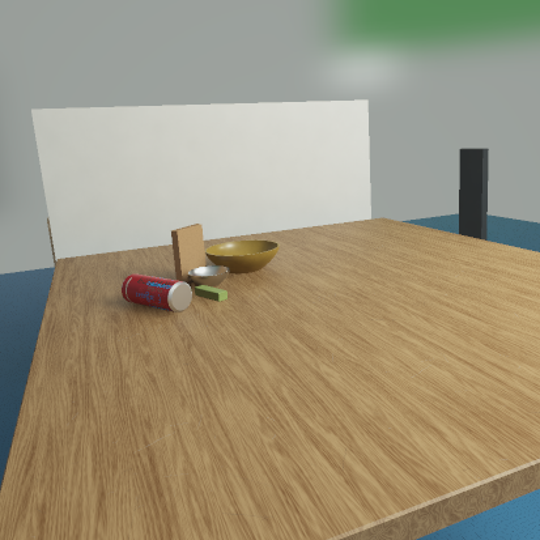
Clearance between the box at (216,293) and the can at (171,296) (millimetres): 46
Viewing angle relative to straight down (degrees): 76
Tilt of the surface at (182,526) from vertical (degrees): 90
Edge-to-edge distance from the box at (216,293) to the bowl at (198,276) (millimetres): 17
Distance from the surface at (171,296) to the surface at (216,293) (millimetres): 93
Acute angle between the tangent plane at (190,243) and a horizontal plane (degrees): 90
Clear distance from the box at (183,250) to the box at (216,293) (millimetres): 73
